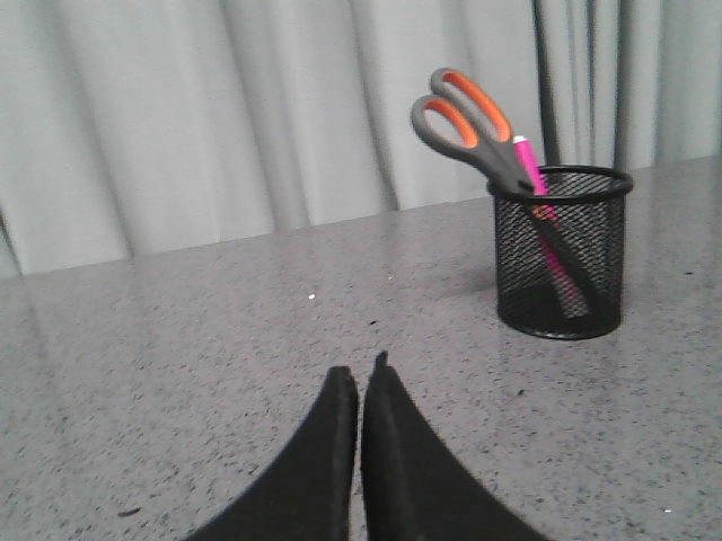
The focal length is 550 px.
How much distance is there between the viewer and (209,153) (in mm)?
583

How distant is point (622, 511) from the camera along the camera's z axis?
22.3cm

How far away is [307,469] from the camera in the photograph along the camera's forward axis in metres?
0.074

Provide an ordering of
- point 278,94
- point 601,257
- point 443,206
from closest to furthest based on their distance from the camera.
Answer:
1. point 601,257
2. point 278,94
3. point 443,206

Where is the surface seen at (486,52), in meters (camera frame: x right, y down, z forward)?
(0.150, -0.235, 0.669)

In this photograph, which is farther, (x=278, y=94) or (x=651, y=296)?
(x=278, y=94)

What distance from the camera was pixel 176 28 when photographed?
54.0cm

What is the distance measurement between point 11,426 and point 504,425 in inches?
10.83

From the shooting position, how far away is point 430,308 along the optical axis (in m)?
0.410

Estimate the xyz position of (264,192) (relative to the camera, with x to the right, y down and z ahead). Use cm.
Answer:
(-10.7, -6.2, 61.1)

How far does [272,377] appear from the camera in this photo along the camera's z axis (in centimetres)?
34.4

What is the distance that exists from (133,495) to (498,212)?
0.254 m

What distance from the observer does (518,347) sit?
34.6 centimetres

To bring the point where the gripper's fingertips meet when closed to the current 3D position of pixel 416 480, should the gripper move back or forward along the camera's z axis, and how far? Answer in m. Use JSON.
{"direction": "back", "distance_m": 0.043}

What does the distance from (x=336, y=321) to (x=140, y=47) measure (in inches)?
13.80

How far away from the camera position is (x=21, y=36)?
20.02 inches

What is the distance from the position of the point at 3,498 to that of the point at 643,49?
30.53 inches

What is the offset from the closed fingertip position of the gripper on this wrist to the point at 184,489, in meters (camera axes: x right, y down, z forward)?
(-0.081, 0.078, 0.142)

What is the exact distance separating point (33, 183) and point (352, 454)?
0.580 m

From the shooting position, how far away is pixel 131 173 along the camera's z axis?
58.5cm

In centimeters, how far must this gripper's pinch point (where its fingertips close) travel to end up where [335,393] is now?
2.2

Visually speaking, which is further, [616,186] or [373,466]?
[616,186]

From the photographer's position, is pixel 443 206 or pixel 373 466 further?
pixel 443 206

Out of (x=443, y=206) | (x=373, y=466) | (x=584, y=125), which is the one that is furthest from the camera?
(x=584, y=125)

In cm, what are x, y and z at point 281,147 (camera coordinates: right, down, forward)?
(-8.9, -11.3, 61.9)

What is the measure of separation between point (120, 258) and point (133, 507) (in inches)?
15.53

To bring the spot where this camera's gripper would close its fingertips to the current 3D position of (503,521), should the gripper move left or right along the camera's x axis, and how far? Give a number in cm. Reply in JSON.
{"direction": "right", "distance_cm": 1.7}
